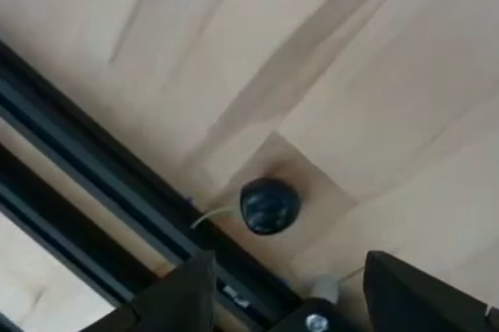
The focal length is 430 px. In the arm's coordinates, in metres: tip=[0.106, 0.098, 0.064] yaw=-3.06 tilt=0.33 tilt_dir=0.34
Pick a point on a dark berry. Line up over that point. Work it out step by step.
Dark berry: pixel (268, 205)
Going straight down, the gripper lands at: (318, 183)
Gap right in the image ≈ -0.017 m
Gap up in the image ≈ -0.006 m
Image right, in the arm's axes = (cos(yaw), sin(yaw)) = (cos(-3.06), sin(-3.06)) = (-0.997, -0.082)
Image up, in the arm's axes = (-sin(yaw), cos(yaw)) = (0.082, -0.997)
Move = gap right × image right + gap up × image up = -0.017 × (-0.997, -0.082) + (-0.006) × (0.082, -0.997) = (0.016, 0.007) m
Goal = tip + move = (0.106, 0.098) + (0.016, 0.007) = (0.122, 0.105) m
Distance to move = √(0.016² + 0.007²) = 0.017 m
Lined up to begin with (within 0.02 m)? 0.017 < 0.02, so yes
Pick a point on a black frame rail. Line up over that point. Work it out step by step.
Black frame rail: pixel (12, 179)
Going straight down, the gripper lands at: (318, 183)
Gap right in the image ≈ -0.133 m
Gap up in the image ≈ -0.009 m
Image right, in the arm's axes = (cos(yaw), sin(yaw)) = (cos(-3.06), sin(-3.06)) = (-0.997, -0.082)
Image up, in the arm's axes = (-sin(yaw), cos(yaw)) = (0.082, -0.997)
Move = gap right × image right + gap up × image up = -0.133 × (-0.997, -0.082) + (-0.009) × (0.082, -0.997) = (0.132, 0.020) m
Goal = tip + move = (0.106, 0.098) + (0.132, 0.020) = (0.238, 0.118) m
Distance to move = √(0.132² + 0.020²) = 0.134 m
Lined up to begin with (within 0.02 m)? 0.134 ≥ 0.02, so no
